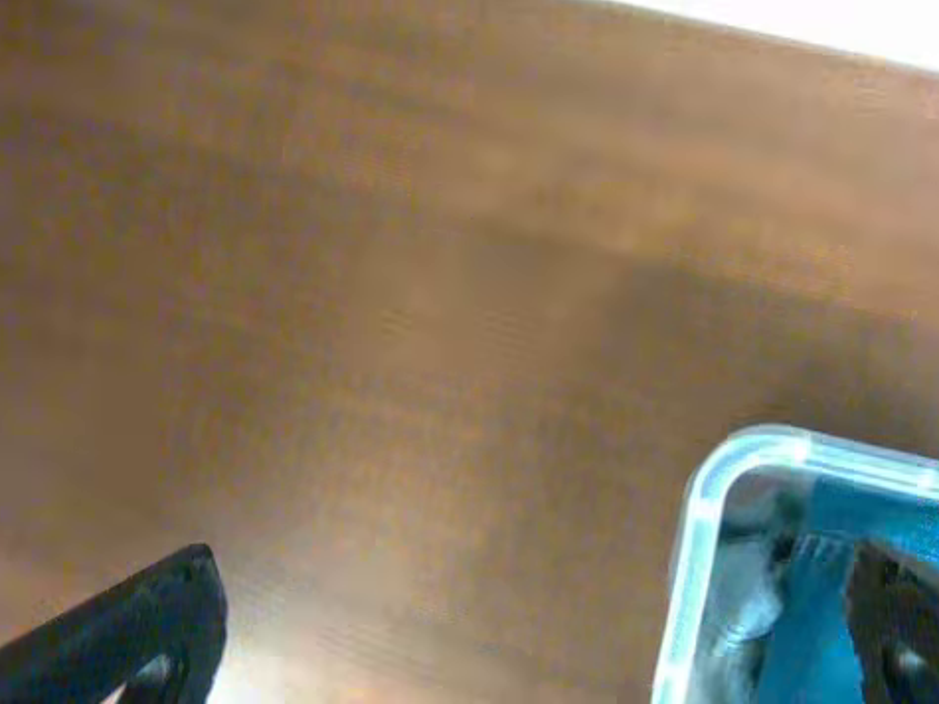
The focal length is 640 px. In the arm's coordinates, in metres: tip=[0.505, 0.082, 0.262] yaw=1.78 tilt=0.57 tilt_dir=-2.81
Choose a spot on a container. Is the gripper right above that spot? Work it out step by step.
Container: pixel (795, 489)
Going straight down, the gripper lands at: (576, 462)
Offset right in the picture ≈ 0.101 m
Offset up in the picture ≈ -0.007 m
Picture right, in the arm's axes = (cos(yaw), sin(yaw)) = (cos(1.78), sin(1.78)) = (-0.208, 0.978)
Picture up, in the arm's axes = (-sin(yaw), cos(yaw)) = (-0.978, -0.208)
Move = offset right * picture right + offset up * picture up = 0.101 * (-0.208, 0.978) + (-0.007) * (-0.978, -0.208) = (-0.014, 0.100) m
Target = tip + move = (0.505, 0.082) + (-0.014, 0.100) = (0.491, 0.182) m
Length of the move = sqrt((-0.014)^2 + 0.100^2) = 0.101 m
Lined up (within 0.02 m)? 0.101 >= 0.02, so no
